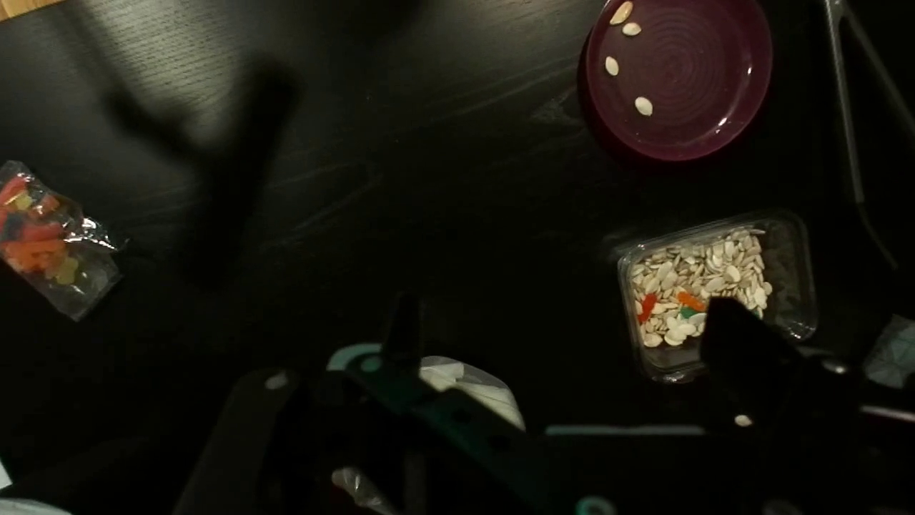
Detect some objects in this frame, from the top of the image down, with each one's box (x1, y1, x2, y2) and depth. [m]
1. purple bowl: [580, 0, 773, 161], 0.522 m
2. clear candy bag: [0, 161, 122, 320], 0.508 m
3. clear plastic container: [618, 211, 818, 383], 0.529 m

